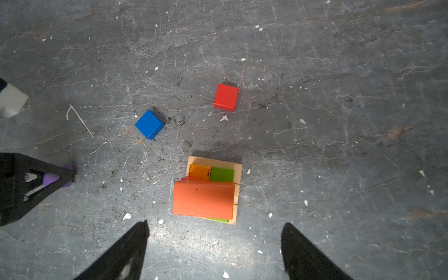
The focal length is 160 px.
If someone meant to list the green block located at (220, 175) and the blue cube located at (148, 124) from left to right but mistakenly went right to left, which would they name first, the green block located at (220, 175) or the blue cube located at (148, 124)? the green block
Treating the image as a 2D array with row 0 at the bottom, is the red cube located at (226, 96) in a lower-numbered row than the green block located at (220, 175)? no
Excluding the object nearer the right edge of the view, which one remains, the green block located at (220, 175) or the blue cube located at (148, 124)? the blue cube
